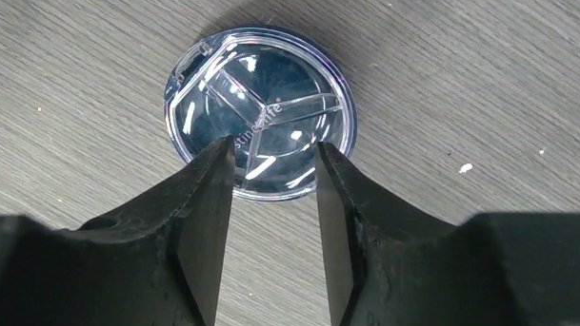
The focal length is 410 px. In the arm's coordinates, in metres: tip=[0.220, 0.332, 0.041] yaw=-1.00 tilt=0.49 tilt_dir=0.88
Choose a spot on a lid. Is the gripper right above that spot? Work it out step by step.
Lid: at (258, 88)
Going straight down, the gripper lands at: (275, 137)
Error right in the picture: about -0.006 m
Error up in the picture: about 0.020 m
Picture right, in the arm's axes = (cos(yaw), sin(yaw)) = (cos(-1.00), sin(-1.00)) = (0.540, -0.841)
Picture up, in the arm's axes = (-sin(yaw), cos(yaw)) = (0.841, 0.540)
Move = error right * picture right + error up * picture up = -0.006 * (0.540, -0.841) + 0.020 * (0.841, 0.540) = (0.014, 0.016) m
Target = tip + move = (0.220, 0.332) + (0.014, 0.016) = (0.234, 0.348) m
Distance to move = sqrt(0.014^2 + 0.016^2) = 0.021 m
Lined up (within 0.02 m)? 0.021 >= 0.02, so no
